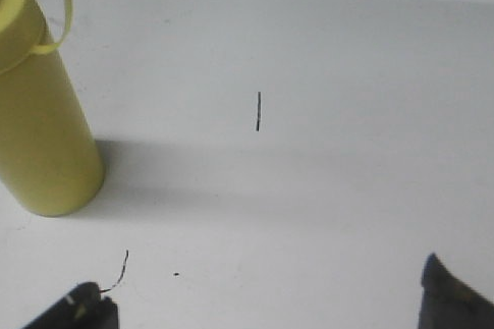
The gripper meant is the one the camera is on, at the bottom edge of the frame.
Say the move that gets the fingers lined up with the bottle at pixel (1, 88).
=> Left 11.9 centimetres / up 2.9 centimetres.
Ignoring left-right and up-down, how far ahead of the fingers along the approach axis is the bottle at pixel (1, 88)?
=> Approximately 12.9 centimetres.
